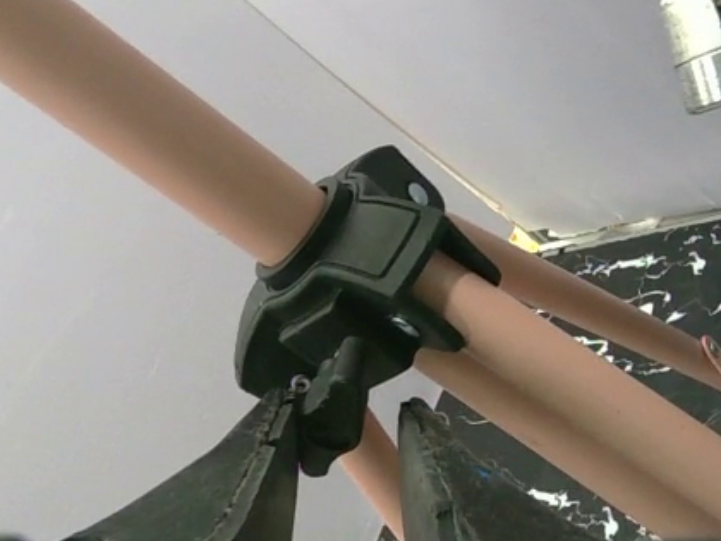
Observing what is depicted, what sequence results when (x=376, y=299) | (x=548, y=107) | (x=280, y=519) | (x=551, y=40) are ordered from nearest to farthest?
1. (x=280, y=519)
2. (x=376, y=299)
3. (x=551, y=40)
4. (x=548, y=107)

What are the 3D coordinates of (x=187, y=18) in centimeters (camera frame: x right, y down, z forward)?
(-13.6, -19.8, 59.8)

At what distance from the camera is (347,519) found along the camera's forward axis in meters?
0.603

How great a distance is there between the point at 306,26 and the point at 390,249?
1.698 ft

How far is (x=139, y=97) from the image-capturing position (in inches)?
5.00

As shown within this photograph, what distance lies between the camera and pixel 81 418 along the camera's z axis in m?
0.518

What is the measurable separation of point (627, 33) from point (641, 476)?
385mm

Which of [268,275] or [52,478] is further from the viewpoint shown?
[52,478]

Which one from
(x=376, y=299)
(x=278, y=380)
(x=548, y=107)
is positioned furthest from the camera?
(x=548, y=107)

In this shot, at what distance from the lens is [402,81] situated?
0.618m

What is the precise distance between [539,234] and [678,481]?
588mm

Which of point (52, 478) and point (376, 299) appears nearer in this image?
point (376, 299)

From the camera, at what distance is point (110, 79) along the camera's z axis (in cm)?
12.5

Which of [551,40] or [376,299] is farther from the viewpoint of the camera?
[551,40]

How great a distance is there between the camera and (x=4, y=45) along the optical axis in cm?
12.1

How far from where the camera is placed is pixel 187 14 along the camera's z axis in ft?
1.961

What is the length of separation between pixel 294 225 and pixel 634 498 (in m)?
0.085

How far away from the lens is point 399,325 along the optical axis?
5.45 inches

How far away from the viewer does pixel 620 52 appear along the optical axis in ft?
1.566

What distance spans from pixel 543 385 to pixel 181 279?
1.522ft

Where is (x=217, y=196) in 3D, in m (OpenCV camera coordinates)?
(-0.026, -0.013, 0.135)

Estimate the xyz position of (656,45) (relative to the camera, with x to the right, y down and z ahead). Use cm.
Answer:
(18.0, -13.6, 45.8)

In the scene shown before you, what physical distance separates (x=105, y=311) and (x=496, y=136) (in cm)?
34.1
